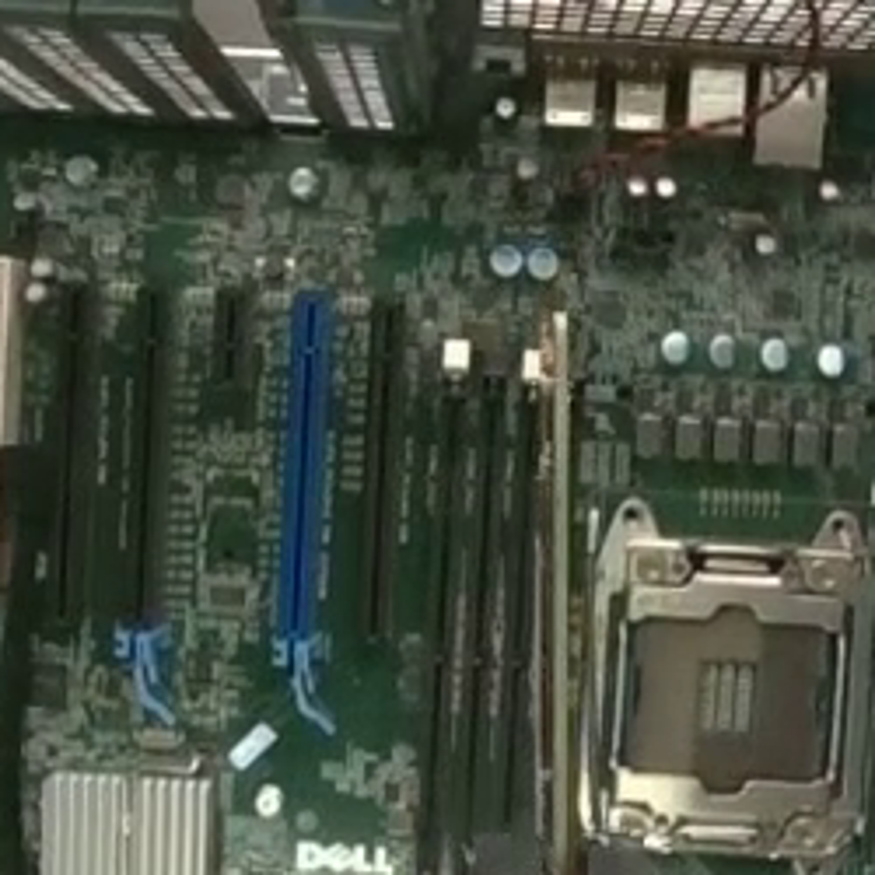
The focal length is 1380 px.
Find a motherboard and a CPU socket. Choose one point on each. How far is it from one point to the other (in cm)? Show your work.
Motherboard: at (414, 512), depth ≈ 37.0 cm
CPU socket: at (726, 642), depth ≈ 36.9 cm
Offset in the image plane ≈ 9.0 cm
Depth offset = 37.0 - 36.9 = 0.1 cm
Straight-line distance = √(offset in the image plane² + depth offset²) = √(9.0² + 0.1²) = 9.0 cm
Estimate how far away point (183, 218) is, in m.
0.367
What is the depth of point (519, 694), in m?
0.370
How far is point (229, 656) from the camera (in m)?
0.371
